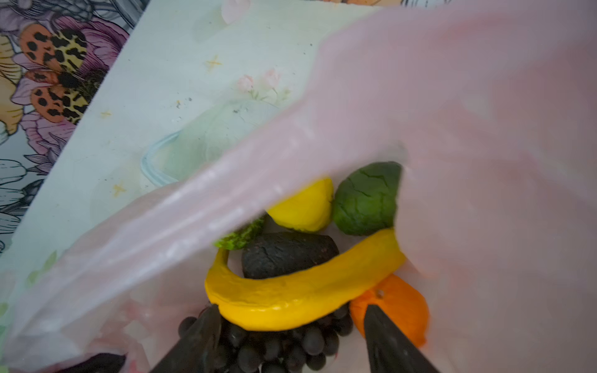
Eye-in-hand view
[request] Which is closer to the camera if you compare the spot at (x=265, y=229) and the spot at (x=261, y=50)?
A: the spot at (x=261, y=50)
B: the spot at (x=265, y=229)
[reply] B
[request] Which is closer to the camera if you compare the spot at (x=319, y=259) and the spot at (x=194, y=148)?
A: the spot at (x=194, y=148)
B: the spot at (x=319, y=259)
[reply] B
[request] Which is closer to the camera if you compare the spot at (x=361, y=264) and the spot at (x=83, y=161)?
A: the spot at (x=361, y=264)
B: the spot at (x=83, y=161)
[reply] A
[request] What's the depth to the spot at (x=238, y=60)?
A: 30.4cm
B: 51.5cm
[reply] A
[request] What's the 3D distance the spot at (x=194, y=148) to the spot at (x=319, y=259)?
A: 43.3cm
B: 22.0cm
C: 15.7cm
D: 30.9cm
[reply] B
